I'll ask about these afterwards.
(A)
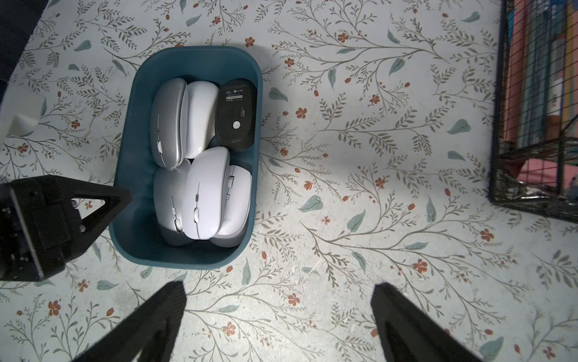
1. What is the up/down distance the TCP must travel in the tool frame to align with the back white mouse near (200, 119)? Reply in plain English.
Move 3.2 cm up.
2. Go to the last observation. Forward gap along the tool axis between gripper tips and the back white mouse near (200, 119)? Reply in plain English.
21.7 cm forward.
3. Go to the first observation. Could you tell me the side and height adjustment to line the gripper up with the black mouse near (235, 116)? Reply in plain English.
You'd go 6.2 cm left and 3.7 cm up.
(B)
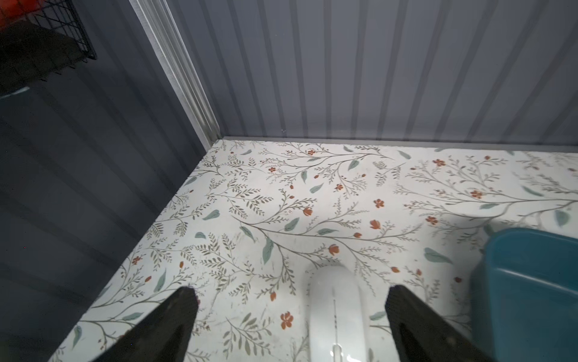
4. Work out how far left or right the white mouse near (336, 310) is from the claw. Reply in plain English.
Should be 5.1 cm right.
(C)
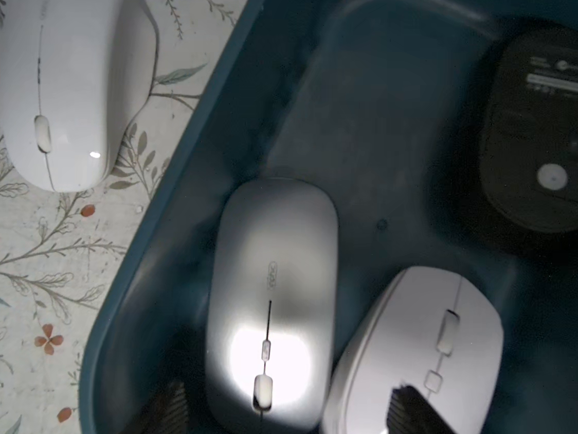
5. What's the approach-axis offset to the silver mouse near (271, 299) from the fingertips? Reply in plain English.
About 5.3 cm along the axis.
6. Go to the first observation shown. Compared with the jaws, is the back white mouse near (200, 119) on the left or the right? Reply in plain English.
From what I can see, left.
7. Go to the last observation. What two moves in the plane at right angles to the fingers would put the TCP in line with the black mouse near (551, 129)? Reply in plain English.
Adjust 10.3 cm right and 5.2 cm up.
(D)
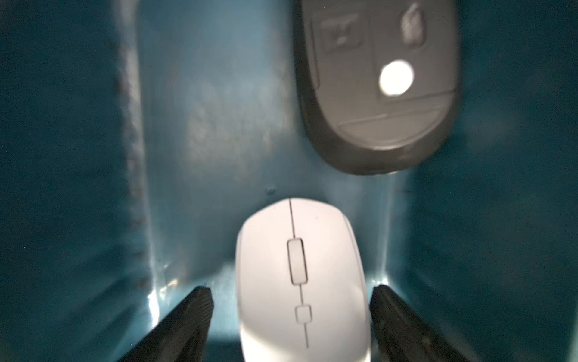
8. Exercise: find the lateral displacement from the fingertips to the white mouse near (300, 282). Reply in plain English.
For the white mouse near (300, 282): 0.5 cm right.
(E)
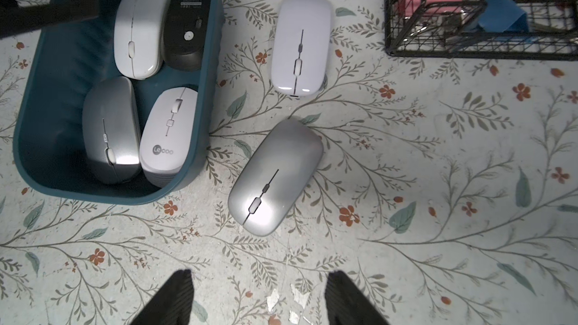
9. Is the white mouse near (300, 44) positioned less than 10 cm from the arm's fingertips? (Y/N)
N
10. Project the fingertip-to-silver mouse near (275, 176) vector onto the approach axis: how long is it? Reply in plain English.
12.3 cm.
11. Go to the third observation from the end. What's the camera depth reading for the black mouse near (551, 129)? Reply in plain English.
The camera is 13.9 cm from the black mouse near (551, 129).
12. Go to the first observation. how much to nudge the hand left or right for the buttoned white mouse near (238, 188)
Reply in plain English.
5.5 cm left, approximately.
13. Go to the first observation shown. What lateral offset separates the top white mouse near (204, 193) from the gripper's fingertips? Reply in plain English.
9.0 cm left, roughly.
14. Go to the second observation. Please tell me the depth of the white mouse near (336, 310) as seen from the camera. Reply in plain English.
Estimated at 21.7 cm.
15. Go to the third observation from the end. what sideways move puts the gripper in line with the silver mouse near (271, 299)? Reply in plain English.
Approximately 1.0 cm left.
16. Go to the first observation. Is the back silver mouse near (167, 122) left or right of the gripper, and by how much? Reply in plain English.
Roughly 14.7 cm left.
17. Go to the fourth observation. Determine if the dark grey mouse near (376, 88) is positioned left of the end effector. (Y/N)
N
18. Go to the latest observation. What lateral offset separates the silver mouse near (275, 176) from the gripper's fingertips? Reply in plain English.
My estimate is 1.0 cm right.
